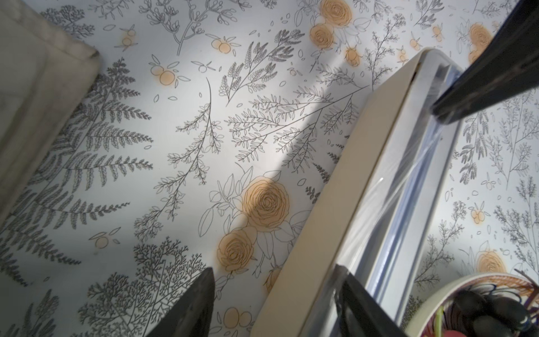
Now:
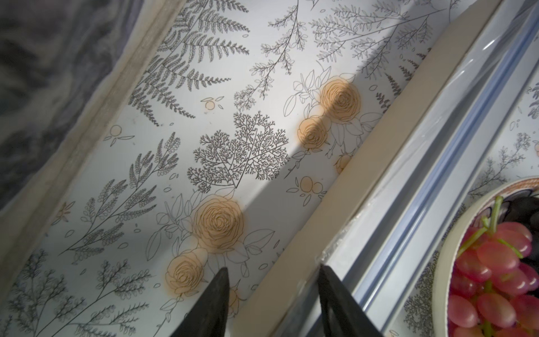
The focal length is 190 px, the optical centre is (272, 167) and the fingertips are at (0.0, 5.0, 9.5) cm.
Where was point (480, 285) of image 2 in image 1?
out of view
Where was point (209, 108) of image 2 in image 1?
[100, 247]
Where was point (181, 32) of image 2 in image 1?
[63, 156]
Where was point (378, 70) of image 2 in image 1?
[306, 162]
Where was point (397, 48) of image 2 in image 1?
[323, 133]
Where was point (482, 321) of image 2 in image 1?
out of view
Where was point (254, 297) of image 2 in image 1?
out of view
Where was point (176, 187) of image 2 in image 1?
out of view
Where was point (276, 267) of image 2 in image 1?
out of view
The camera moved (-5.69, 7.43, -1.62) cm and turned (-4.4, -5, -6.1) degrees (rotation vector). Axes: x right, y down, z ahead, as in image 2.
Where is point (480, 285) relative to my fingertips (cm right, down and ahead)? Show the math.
Same point in image 1: out of view, so can't triangulate
Estimated depth ≈ 13.7 cm
Right of the camera ≈ 15.1 cm
Down from the camera ≈ 8.1 cm
Offset = (right, down, depth) − fingertips = (15.1, 8.1, 13.7) − (0.0, 5.0, 9.5) = (15.1, 3.1, 4.2) cm
Between the fingers? no
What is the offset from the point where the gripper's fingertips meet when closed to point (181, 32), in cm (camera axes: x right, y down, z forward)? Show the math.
Same point in image 1: (63, 156)
Lens distortion: small, but non-square pixels can throw off triangulation
Estimated depth ≈ 16.1 cm
Right of the camera ≈ -7.7 cm
Down from the camera ≈ -10.7 cm
Offset = (right, down, depth) − fingertips = (-7.7, -10.7, 16.1) − (0.0, 5.0, 9.5) = (-7.7, -15.7, 6.6) cm
Between the fingers? no
